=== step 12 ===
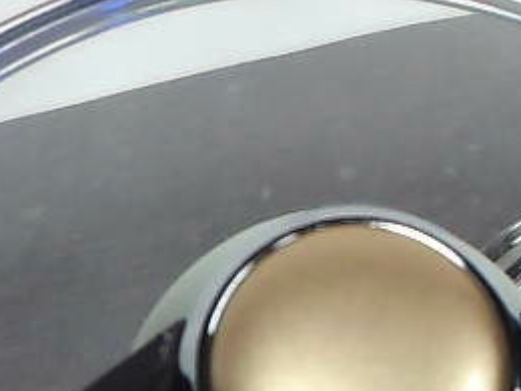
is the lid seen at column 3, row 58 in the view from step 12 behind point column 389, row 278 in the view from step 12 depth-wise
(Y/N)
Y
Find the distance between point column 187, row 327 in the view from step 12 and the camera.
Around 119 millimeters
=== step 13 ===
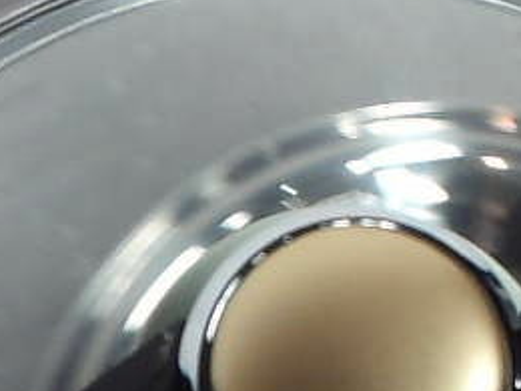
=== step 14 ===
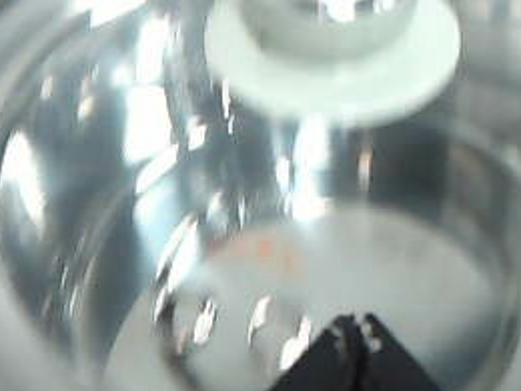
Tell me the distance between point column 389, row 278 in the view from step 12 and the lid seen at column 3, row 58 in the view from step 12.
Around 96 millimeters
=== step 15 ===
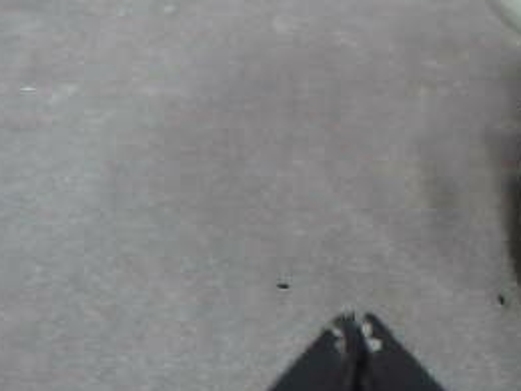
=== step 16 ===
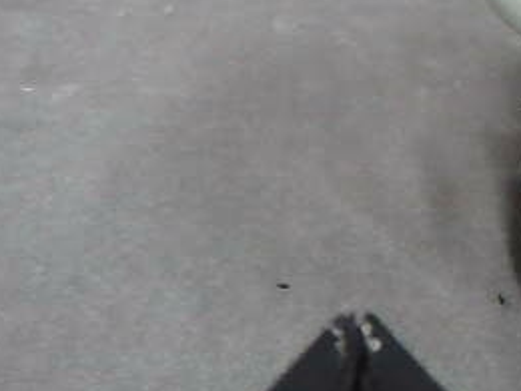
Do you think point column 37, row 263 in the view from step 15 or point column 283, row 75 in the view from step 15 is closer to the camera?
Point column 37, row 263 in the view from step 15
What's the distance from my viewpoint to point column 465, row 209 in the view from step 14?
Around 366 millimeters
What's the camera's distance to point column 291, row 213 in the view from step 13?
Around 115 millimeters
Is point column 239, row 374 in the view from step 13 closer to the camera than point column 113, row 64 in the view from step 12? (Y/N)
Y
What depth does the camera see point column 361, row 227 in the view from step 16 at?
Around 327 millimeters
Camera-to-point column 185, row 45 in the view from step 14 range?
Around 346 millimeters
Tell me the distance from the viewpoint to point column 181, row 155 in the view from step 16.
Around 364 millimeters
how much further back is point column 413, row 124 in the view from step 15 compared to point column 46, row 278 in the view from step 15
Around 73 millimeters
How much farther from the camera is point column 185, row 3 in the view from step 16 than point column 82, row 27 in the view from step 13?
293 millimeters
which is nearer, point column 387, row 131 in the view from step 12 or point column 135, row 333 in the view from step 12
Point column 135, row 333 in the view from step 12
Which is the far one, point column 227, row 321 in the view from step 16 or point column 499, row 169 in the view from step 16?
Point column 499, row 169 in the view from step 16
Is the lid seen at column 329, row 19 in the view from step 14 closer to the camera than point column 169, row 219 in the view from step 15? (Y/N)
Y
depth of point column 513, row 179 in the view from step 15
Around 351 millimeters
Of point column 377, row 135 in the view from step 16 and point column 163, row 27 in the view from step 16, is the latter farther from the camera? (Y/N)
Y
